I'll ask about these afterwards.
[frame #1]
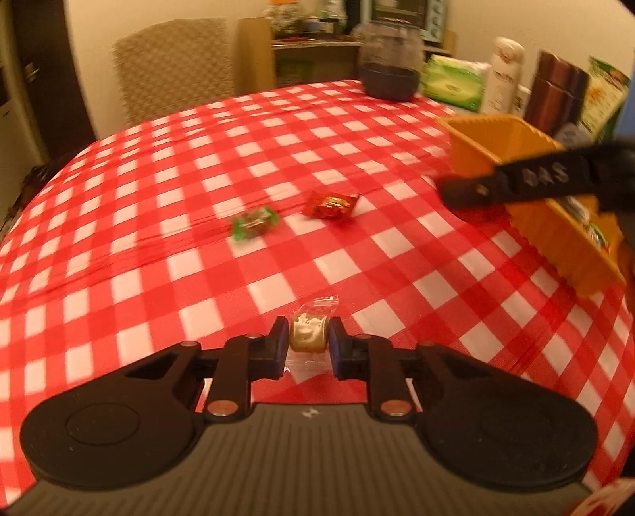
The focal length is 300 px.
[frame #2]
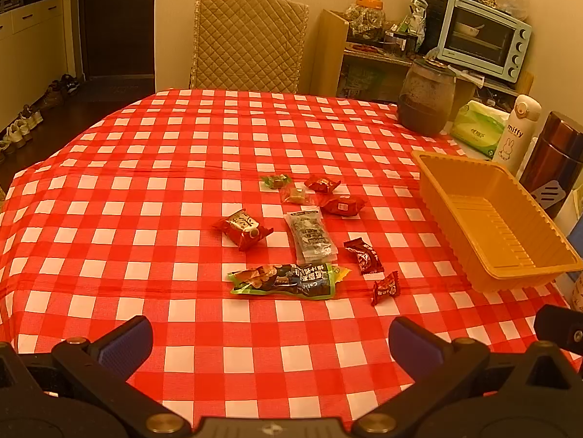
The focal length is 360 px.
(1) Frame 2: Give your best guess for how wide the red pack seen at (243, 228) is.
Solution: 0.047 m.
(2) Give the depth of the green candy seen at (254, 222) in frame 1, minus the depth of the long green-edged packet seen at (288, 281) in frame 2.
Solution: -0.135 m.
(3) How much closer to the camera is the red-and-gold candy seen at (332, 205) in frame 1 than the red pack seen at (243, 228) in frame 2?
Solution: 0.166 m.
